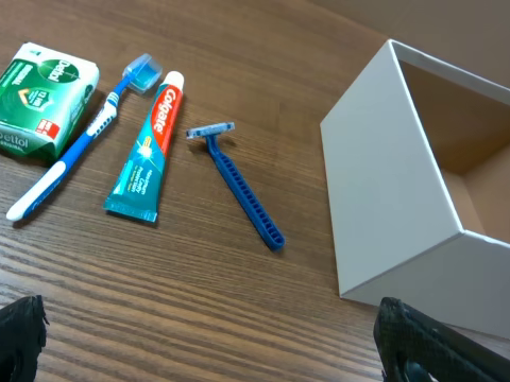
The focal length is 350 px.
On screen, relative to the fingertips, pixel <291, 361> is lower.
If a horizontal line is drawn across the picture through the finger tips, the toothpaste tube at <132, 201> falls above it.
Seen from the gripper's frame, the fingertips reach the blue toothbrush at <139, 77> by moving 6cm left, 3cm up and 24cm forward.
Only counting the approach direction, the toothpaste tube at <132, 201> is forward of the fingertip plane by 13cm.
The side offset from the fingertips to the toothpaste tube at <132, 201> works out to 5cm left.
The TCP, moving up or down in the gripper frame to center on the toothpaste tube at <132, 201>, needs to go 3cm down.
